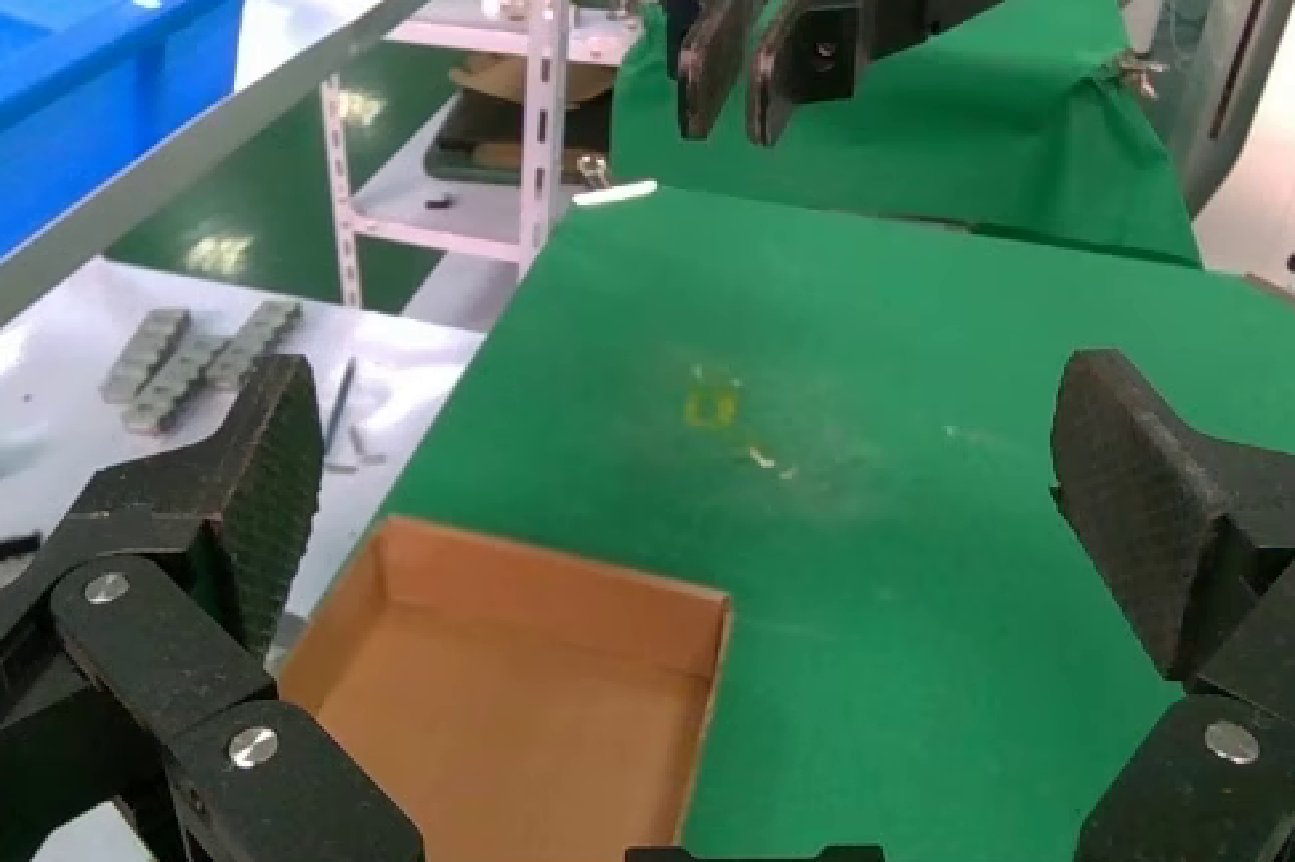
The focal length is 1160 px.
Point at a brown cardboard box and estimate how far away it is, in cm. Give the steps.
Position in the image: (503, 669)
Opposite edges: (288, 664), (694, 762)
Apparent size = √((694 - 288)² + (762 - 664)²) = 418 px
Real size ≈ 19.0 cm
Depth = focal length × real size / apparent size = 1160 × 19.0 / 418 = 52.7 cm
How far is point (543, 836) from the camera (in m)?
0.495
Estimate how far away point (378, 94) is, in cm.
276.0
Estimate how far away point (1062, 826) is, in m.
0.519
